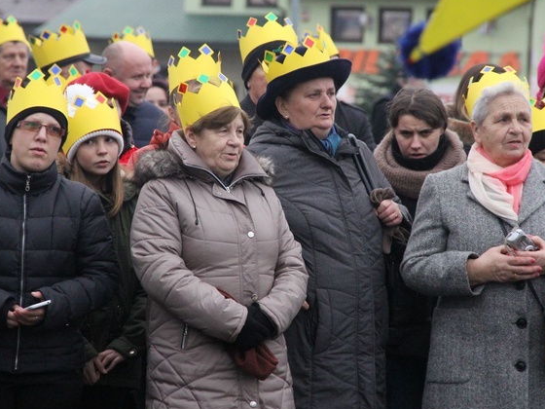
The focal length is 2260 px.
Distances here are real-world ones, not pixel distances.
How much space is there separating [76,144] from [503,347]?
8.08 feet

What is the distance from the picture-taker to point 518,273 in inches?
358

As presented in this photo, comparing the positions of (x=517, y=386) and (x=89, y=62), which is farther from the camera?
(x=89, y=62)

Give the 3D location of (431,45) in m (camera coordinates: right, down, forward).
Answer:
(0.35, -0.35, 4.96)

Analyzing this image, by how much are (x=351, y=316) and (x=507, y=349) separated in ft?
2.63

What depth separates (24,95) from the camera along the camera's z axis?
9923 mm

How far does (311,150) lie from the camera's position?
10093mm

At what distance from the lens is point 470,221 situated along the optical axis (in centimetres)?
950

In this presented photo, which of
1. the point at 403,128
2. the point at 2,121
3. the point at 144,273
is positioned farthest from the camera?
the point at 2,121

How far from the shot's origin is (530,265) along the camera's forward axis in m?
9.06

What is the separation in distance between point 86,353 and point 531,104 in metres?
2.71

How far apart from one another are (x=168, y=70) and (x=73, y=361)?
224 centimetres

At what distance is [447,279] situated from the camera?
931cm

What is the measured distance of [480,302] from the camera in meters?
9.37

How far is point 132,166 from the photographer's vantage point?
11012 millimetres

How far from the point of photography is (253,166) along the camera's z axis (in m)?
9.62

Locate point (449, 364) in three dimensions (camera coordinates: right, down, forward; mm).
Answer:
(738, 668, 9452)

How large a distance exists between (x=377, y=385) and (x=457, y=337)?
0.61 m

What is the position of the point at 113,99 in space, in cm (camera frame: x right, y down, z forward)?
(-81, -53, 1151)

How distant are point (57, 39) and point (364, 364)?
6.02 m

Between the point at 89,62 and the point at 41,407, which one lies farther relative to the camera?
the point at 89,62

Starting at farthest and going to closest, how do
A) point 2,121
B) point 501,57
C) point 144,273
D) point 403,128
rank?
point 501,57, point 2,121, point 403,128, point 144,273
